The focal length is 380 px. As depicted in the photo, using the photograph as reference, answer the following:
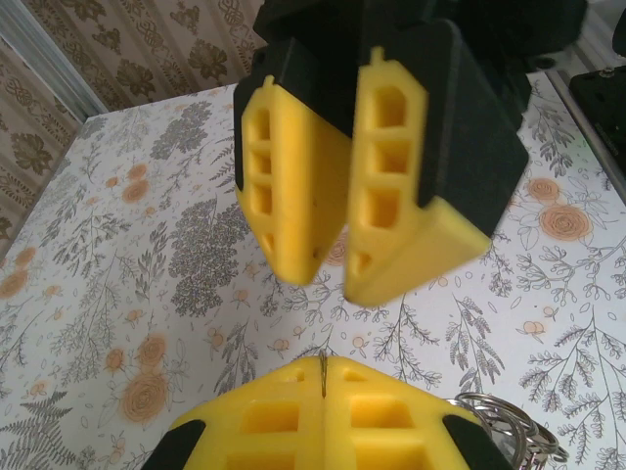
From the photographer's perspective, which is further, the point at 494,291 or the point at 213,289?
the point at 213,289

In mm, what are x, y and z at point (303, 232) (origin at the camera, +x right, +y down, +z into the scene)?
(-4, -1, 127)

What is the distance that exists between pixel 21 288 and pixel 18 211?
0.570 ft

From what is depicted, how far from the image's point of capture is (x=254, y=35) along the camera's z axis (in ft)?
1.986

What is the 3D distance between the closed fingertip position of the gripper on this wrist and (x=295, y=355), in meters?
0.239

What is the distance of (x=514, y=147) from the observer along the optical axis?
10.5cm

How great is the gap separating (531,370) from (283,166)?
255mm

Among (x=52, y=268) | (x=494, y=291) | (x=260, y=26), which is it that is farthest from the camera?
(x=52, y=268)

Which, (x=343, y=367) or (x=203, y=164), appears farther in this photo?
(x=203, y=164)

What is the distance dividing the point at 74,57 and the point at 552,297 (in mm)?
776

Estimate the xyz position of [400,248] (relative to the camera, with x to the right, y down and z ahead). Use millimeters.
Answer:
(20, 3, 90)

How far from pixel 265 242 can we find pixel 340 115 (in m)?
0.053

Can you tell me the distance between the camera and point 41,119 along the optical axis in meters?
0.627

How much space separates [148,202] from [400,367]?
37.4cm

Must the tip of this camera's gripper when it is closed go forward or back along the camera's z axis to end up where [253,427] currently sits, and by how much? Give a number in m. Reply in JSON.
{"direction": "back", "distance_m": 0.021}

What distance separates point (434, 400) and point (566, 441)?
24.7 centimetres

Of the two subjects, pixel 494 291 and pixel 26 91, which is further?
pixel 26 91

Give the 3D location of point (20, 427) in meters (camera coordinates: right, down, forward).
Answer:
(-0.271, 0.175, 0.346)

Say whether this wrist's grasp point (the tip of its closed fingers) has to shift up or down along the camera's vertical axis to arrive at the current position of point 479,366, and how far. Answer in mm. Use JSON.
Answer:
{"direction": "down", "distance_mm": 63}

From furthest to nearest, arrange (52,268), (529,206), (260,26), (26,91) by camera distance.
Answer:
(26,91) → (52,268) → (529,206) → (260,26)

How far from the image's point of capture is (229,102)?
1.924ft

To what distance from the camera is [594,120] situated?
0.384 metres

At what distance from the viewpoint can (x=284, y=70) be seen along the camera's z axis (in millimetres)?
116

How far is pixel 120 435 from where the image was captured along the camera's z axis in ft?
1.046

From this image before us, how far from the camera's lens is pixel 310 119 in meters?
0.125

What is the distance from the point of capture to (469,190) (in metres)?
0.091

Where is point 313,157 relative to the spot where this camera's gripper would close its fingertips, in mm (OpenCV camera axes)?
(-3, -61, 34)
